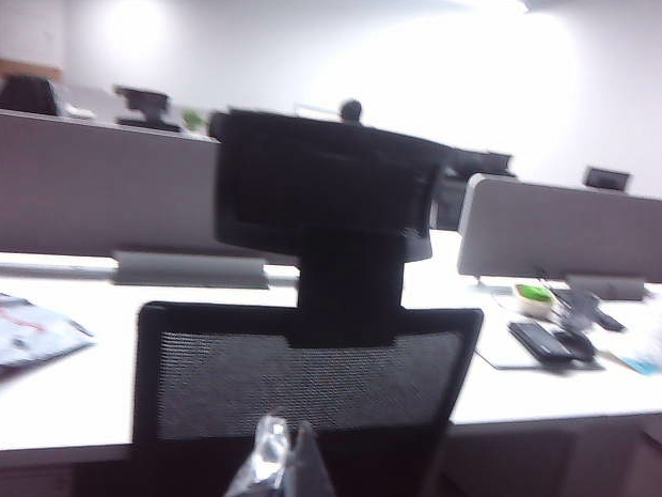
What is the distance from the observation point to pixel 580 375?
1.049 metres

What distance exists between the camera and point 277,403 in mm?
630

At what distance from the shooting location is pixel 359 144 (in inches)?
22.38

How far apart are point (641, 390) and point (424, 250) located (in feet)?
2.364

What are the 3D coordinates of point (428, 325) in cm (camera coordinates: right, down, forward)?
(12.5, 9.9, 61.9)

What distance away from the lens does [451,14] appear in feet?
17.169

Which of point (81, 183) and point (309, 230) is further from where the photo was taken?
point (81, 183)

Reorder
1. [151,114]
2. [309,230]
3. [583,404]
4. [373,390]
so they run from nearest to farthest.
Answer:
[309,230], [373,390], [583,404], [151,114]

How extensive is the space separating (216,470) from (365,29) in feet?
17.248

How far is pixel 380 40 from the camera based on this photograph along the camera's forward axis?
17.102 feet

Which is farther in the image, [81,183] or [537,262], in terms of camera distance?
[537,262]

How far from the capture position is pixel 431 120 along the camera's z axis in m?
5.461

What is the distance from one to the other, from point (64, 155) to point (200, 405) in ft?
2.723

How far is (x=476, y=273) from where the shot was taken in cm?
158.7

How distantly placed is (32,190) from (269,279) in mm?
612

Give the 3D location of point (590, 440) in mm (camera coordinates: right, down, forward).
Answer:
(801, 593, 1493)

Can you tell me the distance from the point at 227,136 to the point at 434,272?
4.086ft

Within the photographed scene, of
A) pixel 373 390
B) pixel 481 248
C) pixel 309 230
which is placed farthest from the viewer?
pixel 481 248

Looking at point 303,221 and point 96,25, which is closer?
point 303,221

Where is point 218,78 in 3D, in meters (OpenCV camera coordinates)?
(-1.196, -1.805, 5.179)

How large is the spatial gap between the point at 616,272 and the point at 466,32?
4.329 m

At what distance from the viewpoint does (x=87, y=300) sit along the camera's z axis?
3.438 feet

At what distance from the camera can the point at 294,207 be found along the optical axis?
1.862 ft
